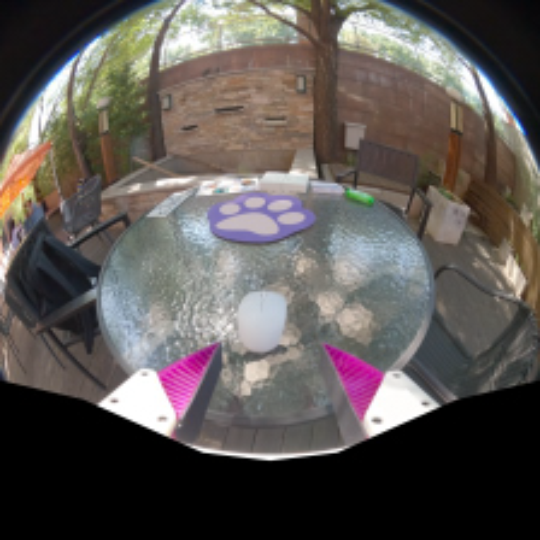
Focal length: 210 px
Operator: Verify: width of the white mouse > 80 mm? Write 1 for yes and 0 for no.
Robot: 0
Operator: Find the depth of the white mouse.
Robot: 249 mm.
